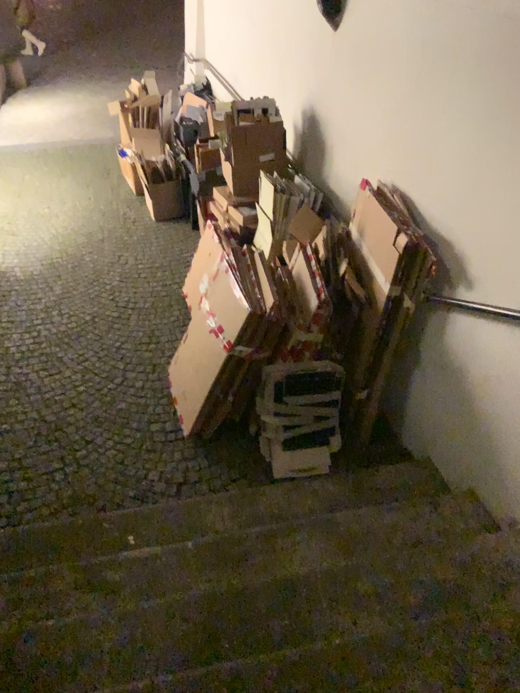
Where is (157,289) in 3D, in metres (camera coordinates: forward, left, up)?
(4.38, 0.78, 0.38)

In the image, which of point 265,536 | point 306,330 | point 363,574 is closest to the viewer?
point 363,574

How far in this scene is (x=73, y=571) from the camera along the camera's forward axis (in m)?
2.22

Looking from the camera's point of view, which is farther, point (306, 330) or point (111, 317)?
point (111, 317)

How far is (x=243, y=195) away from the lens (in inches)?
149

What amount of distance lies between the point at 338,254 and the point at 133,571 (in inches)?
69.2

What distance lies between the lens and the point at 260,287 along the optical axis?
2.85 metres

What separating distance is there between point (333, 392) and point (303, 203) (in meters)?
1.09

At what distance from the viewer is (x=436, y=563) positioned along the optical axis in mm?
2078

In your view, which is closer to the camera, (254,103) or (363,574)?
(363,574)

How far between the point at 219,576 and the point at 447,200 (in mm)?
1713

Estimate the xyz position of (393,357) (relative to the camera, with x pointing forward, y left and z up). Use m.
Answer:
(2.84, -0.66, -0.09)

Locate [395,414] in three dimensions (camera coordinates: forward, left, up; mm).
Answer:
(3127, -743, -409)

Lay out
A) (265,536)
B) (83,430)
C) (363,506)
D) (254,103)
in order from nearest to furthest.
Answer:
(265,536), (363,506), (83,430), (254,103)

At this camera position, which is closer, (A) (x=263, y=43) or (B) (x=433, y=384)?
(B) (x=433, y=384)

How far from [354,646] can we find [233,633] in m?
0.40

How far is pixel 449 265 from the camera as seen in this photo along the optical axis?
239 cm

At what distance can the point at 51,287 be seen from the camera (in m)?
4.39

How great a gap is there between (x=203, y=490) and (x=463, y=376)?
52.7 inches

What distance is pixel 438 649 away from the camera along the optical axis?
5.47 feet

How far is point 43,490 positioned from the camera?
2.83 meters

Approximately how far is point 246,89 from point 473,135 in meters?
3.26

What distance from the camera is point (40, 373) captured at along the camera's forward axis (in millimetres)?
3564
